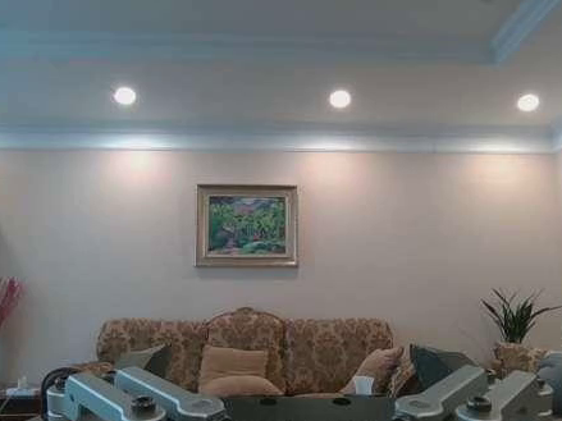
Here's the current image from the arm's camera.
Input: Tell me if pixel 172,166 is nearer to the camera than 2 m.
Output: No.
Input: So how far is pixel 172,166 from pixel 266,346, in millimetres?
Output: Around 1629 mm, point to point.
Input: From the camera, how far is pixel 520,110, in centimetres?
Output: The depth is 406.0 cm.
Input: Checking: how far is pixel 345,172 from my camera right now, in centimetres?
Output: It's roughly 416.4 cm from the lens.
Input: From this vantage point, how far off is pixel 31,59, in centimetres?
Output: Around 318.9 cm.
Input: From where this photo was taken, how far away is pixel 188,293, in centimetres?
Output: Maybe 380.0 cm.
